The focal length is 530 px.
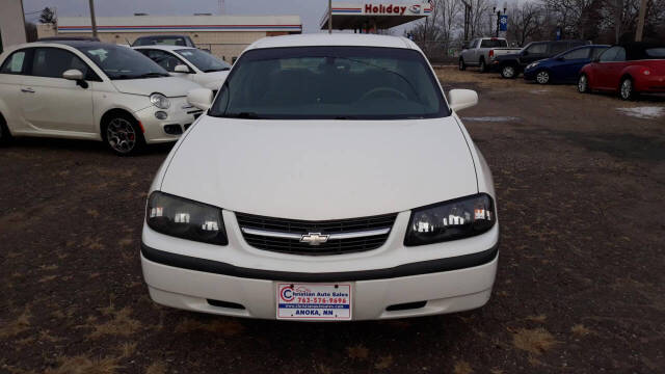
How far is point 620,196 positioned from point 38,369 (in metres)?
5.30

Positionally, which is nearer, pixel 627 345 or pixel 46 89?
pixel 627 345

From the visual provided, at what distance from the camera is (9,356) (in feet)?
8.70

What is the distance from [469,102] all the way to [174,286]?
250 cm

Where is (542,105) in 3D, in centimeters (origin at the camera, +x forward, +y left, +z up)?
(1350, -536, 208)

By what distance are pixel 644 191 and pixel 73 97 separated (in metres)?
7.19

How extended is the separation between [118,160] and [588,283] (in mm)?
5940

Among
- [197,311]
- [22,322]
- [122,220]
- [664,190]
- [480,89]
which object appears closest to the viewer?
[197,311]

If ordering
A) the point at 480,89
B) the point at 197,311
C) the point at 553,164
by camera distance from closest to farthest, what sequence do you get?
the point at 197,311, the point at 553,164, the point at 480,89

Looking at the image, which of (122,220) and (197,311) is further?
(122,220)

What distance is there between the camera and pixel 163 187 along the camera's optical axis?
2.60m

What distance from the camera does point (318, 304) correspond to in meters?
2.30

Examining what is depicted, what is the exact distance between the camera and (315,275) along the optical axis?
2.24 meters

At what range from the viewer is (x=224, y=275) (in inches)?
91.3

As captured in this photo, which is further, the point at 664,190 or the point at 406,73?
the point at 664,190

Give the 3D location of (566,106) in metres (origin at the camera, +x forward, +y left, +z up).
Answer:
(13.16, -5.82, 2.00)

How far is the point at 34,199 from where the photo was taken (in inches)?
212

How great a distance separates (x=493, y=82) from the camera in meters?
21.0

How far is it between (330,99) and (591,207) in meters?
3.06

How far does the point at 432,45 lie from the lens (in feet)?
214

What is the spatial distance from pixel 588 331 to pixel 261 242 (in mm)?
1867

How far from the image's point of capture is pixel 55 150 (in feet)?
26.0

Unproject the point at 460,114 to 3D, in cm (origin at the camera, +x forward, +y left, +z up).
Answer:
(1189, -288, 162)
